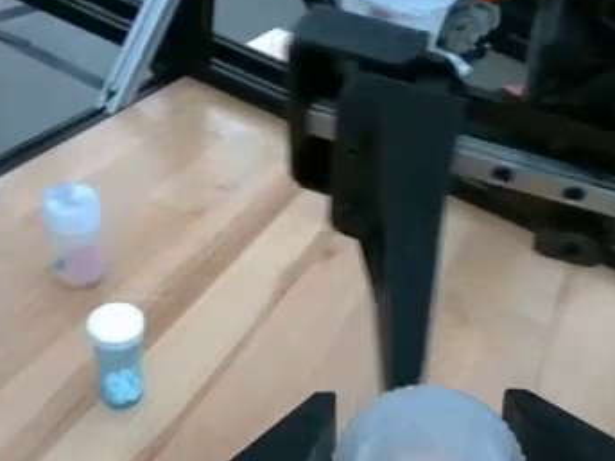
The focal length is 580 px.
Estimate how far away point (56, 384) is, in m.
0.323
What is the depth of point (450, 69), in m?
0.142
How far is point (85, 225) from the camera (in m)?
0.342
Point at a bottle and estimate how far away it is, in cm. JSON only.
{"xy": [69, 200], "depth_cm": 33.9}
